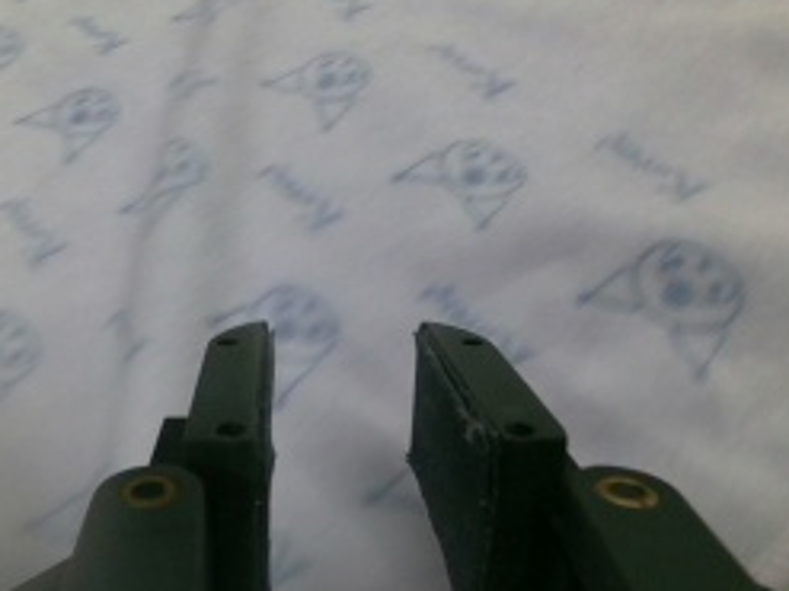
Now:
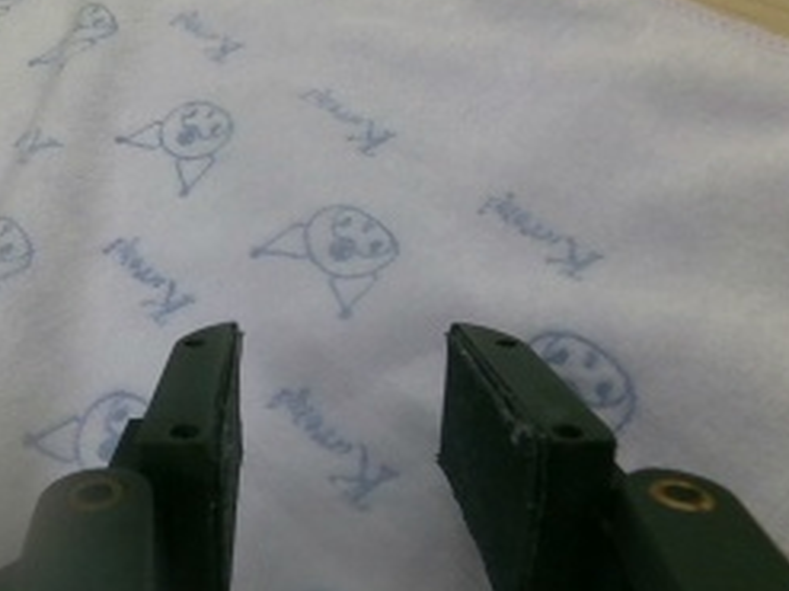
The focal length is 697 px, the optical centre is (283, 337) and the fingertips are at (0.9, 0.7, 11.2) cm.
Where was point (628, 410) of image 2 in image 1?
[737, 307]
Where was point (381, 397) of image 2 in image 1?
[517, 294]
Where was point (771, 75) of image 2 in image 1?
out of view
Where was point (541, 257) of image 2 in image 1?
[653, 185]
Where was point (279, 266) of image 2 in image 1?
[419, 189]
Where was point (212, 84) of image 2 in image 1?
[345, 39]
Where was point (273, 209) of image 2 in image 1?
[409, 143]
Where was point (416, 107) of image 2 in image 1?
[534, 60]
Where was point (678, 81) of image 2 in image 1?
[777, 40]
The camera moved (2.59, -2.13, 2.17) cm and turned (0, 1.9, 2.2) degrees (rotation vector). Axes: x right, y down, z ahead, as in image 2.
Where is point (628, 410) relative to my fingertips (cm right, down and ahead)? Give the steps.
In image 1: (737, 307)
Lens distortion: small
Corrected for the turn = (737, 307) rotated by (0, -1.9, -2.2) degrees = (703, 291)
Parallax in y = 291 - 410 = -119 px
Pixels from centre = 291 - 337 = -46 px
Depth = (focal length × move down - pixels from centre × move ahead) / parallax = (697 × (-2.13) - (-46) × 2.17) / (-119) = (-1484.61 - (-99.82)) / (-119) = -1384.79 / (-119) = 11.6 cm
Right of the camera = (x - centre x) × depth / focal length = (628 - 283) × 11.6 / 697 = 5.7 cm
Down from the camera = (y - centre y) × depth / focal length = (410 - 337) × 11.6 / 697 = 1.2 cm
From the fingertips = (right, down, depth) - fingertips = (5.7, 1.2, 11.6) - (0.9, 0.7, 11.2) = (4.8, 0.5, 0.4) cm
Is that point where the fingertips would close? maybe
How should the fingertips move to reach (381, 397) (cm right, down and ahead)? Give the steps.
In image 1: (517, 294)
Lens distortion: small
Corrected for the turn = (517, 294) rotated by (0, -1.9, -2.2) degrees = (490, 286)
Parallax in y = 286 - 397 = -111 px
Pixels from centre = 286 - 337 = -51 px
Depth = (focal length × move down - pixels from centre × move ahead) / parallax = (697 × (-2.13) - (-51) × 2.17) / (-111) = (-1484.61 - (-110.67)) / (-111) = -1373.94 / (-111) = 12.4 cm
Right of the camera = (x - centre x) × depth / focal length = (381 - 283) × 12.4 / 697 = 1.7 cm
Down from the camera = (y - centre y) × depth / focal length = (397 - 337) × 12.4 / 697 = 1.1 cm
From the fingertips = (right, down, depth) - fingertips = (1.7, 1.1, 12.4) - (0.9, 0.7, 11.2) = (0.8, 0.4, 1.2) cm
Is that point where the fingertips would close? maybe
